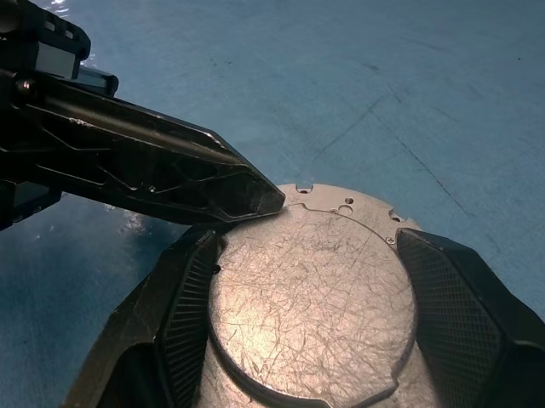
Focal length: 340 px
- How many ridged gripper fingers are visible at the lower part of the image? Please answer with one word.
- Two
- does the spot located at (316, 297) exceed 100 mm in distance from the camera
Format: JSON
- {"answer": false}
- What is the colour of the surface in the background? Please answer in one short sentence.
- The surface is blue.
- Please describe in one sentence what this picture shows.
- A scratched, round metal object is positioned between two dark, ridged gripper fingers, while a black mechanical arm touches its upper edge from the left, all above a blue surface.
